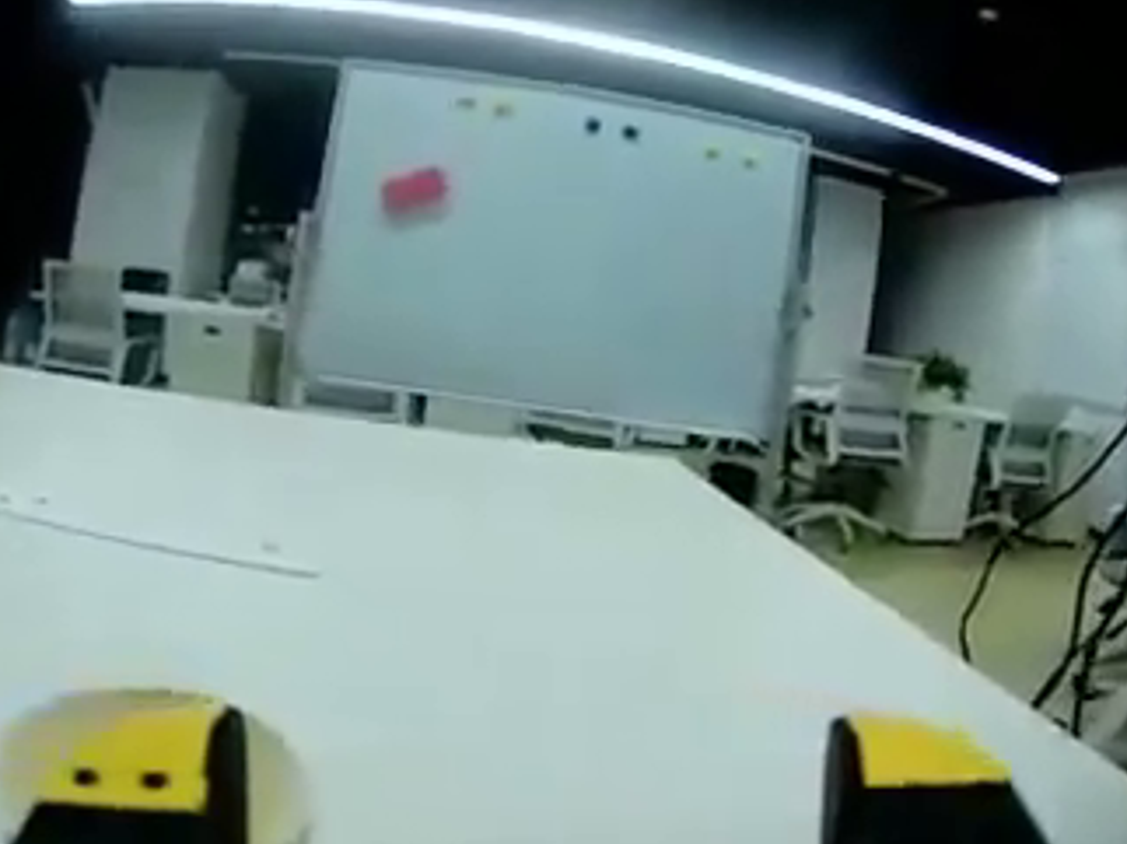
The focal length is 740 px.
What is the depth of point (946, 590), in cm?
295.1
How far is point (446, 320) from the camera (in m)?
1.29
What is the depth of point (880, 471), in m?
3.90
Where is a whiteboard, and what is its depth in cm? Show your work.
Pixel: (603, 264)
Edge pixels: (317, 215), (795, 284)
Span in pixels = √((795 − 317)² + (284 − 215)²) = 483 px
True span ≈ 89.0 cm
Depth = focal length × true span / span in pixels = 740 × 89.0 / 483 = 136.4 cm
